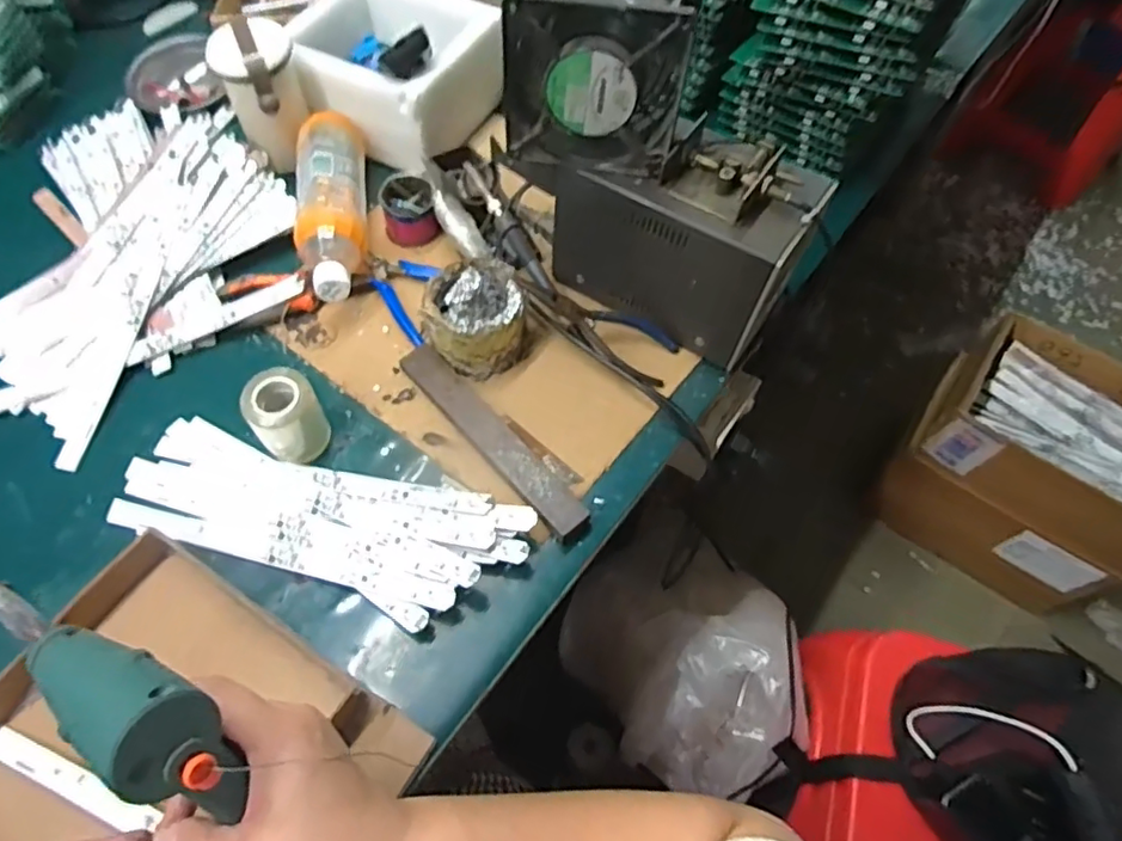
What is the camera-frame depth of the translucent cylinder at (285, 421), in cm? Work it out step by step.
Edges: (257, 373), (317, 459)
Actual size across the line of sight ≈ 8.3 cm
Size in the image = √((317 − 257)² + (459 − 373)²) = 105 px
Focal length ≈ 670 px
Distance = focal length × actual size ÷ size in the image = 670 × 8.3 ÷ 105 = 53.0 cm
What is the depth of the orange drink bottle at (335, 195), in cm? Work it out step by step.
Edges: (329, 111), (329, 304)
Actual size across the line of sight ≈ 18.5 cm
Size in the image = 304 − 111 = 193 px
Distance = focal length × actual size ÷ size in the image = 670 × 18.5 ÷ 193 = 64.2 cm
